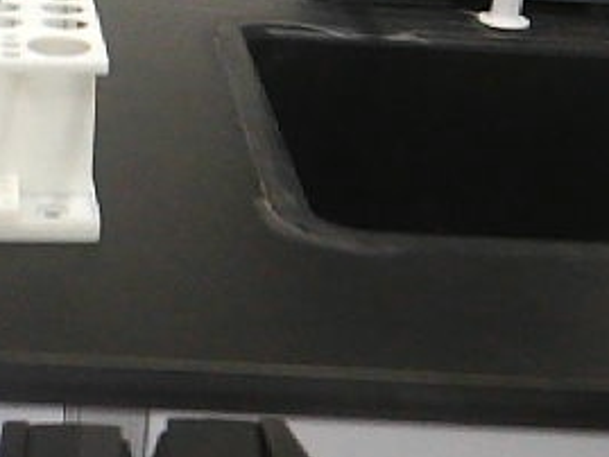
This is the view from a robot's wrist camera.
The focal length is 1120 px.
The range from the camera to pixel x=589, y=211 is 1.088 m.
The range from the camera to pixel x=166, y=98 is 0.783 m.
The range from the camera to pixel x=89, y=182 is 0.590 m.
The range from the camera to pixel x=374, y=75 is 1.004 m.
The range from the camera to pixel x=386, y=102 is 1.017 m.
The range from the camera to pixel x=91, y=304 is 0.513 m.
